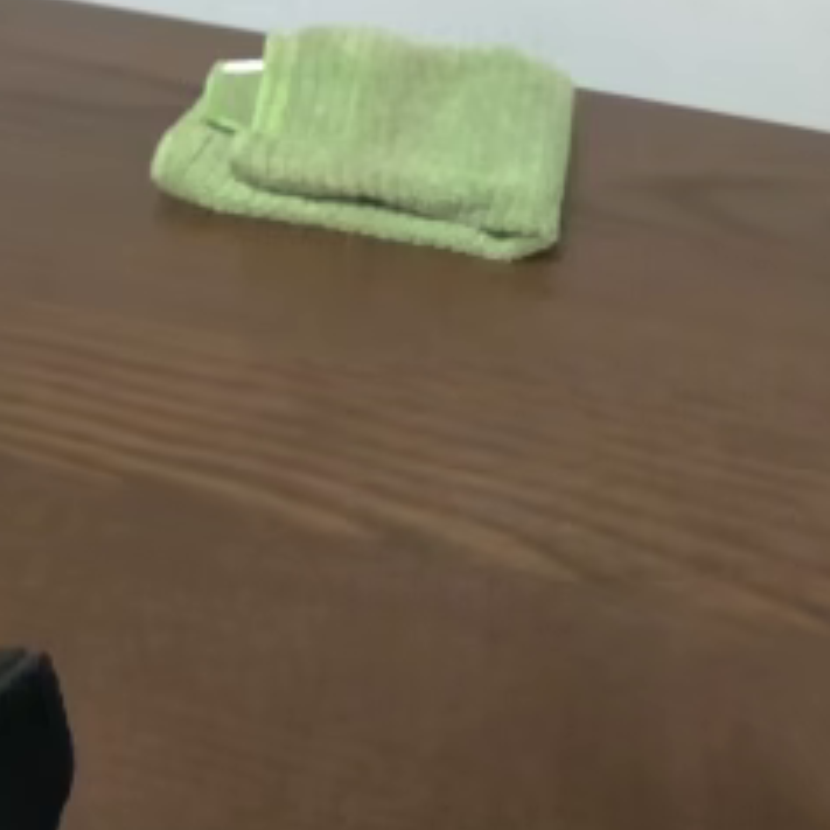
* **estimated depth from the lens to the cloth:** 482 millimeters
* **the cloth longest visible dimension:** 162 millimeters
